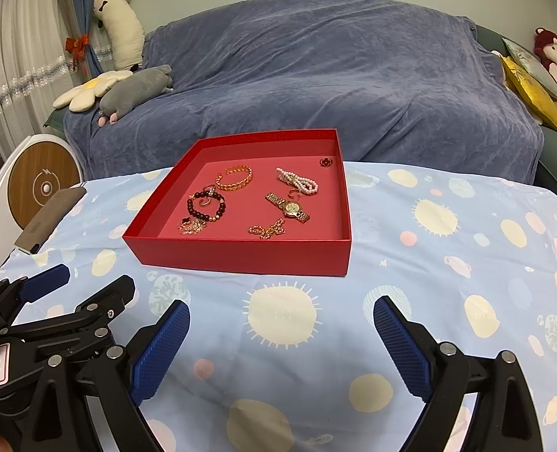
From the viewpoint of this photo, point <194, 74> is one hundred ten centimetres away.
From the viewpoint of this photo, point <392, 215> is twenty-eight centimetres away.
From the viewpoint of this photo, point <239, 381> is sixteen centimetres away.
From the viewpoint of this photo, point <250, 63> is ninety-seven centimetres away.
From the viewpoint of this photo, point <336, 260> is twenty-one centimetres away.
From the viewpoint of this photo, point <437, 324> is seventeen centimetres away.
